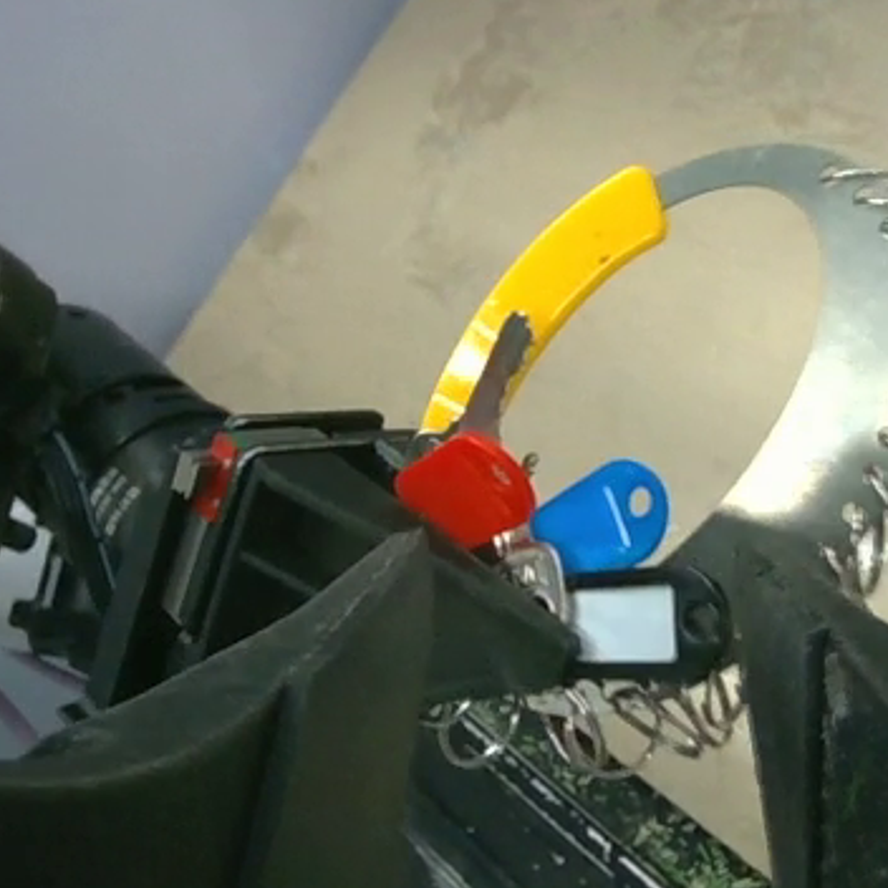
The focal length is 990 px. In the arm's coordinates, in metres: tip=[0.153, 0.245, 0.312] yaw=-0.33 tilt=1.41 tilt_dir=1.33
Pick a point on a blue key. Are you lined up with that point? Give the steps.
Blue key: at (606, 523)
Spot straight below the gripper: (709, 645)
Gap right in the image: about -0.019 m
Gap up in the image: about 0.026 m
Image right, in the arm's axes = (cos(yaw), sin(yaw)) = (cos(-0.33), sin(-0.33)) = (0.946, -0.324)
Image up, in the arm's axes = (-sin(yaw), cos(yaw)) = (0.324, 0.946)
Move = gap right * image right + gap up * image up = -0.019 * (0.946, -0.324) + 0.026 * (0.324, 0.946) = (-0.010, 0.031) m
New position = tip + move = (0.153, 0.245) + (-0.010, 0.031) = (0.143, 0.276) m
Distance to move = sqrt((-0.010)^2 + 0.031^2) = 0.033 m
Lined up (within 0.02 m)? 0.033 >= 0.02, so no
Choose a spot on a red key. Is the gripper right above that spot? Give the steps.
Red key: at (473, 490)
Spot straight below the gripper: (709, 645)
Gap right in the image: about -0.041 m
Gap up in the image: about 0.033 m
Image right, in the arm's axes = (cos(yaw), sin(yaw)) = (cos(-0.33), sin(-0.33)) = (0.946, -0.324)
Image up, in the arm's axes = (-sin(yaw), cos(yaw)) = (0.324, 0.946)
Move = gap right * image right + gap up * image up = -0.041 * (0.946, -0.324) + 0.033 * (0.324, 0.946) = (-0.028, 0.045) m
New position = tip + move = (0.153, 0.245) + (-0.028, 0.045) = (0.125, 0.290) m
Distance to move = sqrt((-0.028)^2 + 0.045^2) = 0.053 m
Lined up (within 0.02 m)? 0.053 >= 0.02, so no
